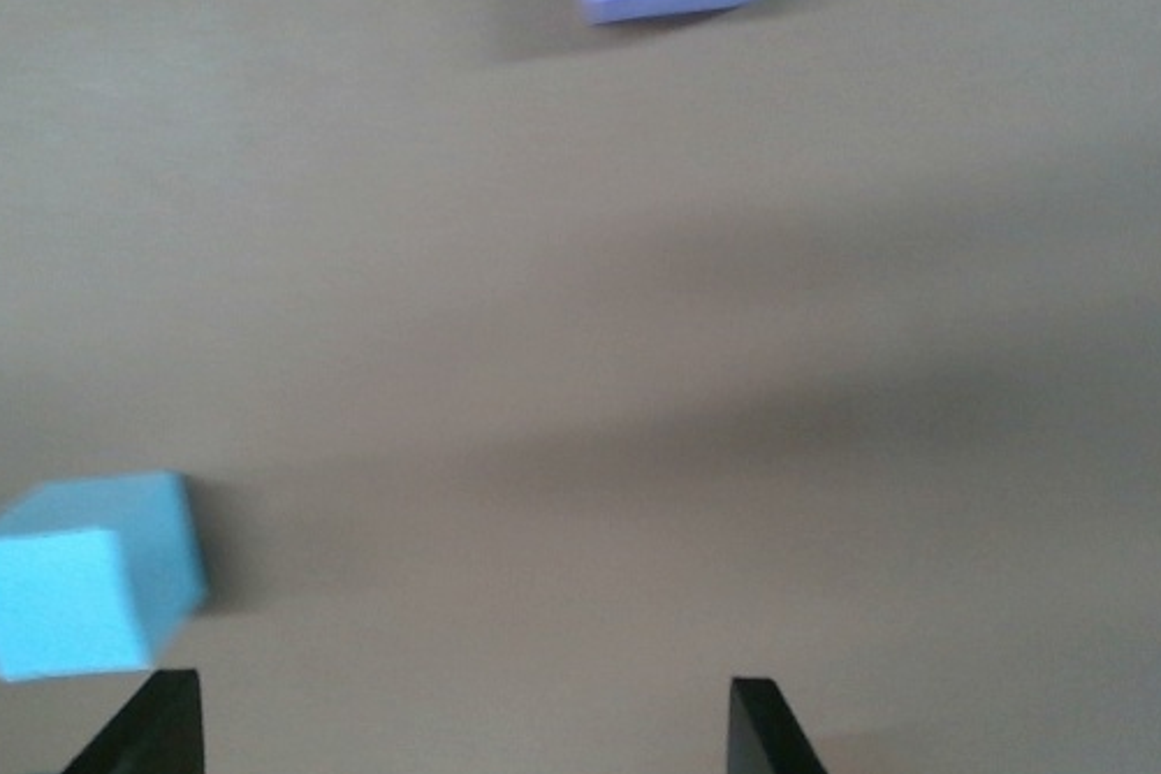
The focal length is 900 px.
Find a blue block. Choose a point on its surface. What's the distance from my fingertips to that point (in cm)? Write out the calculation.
Where the fingertips would meet: at (472, 694), depth: about 16.4 cm
Blue block: at (79, 578), depth: about 34.4 cm
Ahead = object depth - fingertip depth = 34.4 - 16.4 = 18.0 cm
Right of the fingertips: about -16.3 cm
Down from the fingertips: about 2.2 cm
Distance = sqrt(ahead^2 + right^2 + down^2) = sqrt(18.0^2 + (-16.3)^2 + 2.2^2) = 24.4 cm
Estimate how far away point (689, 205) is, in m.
0.36
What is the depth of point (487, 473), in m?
0.39
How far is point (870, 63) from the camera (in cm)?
34.1
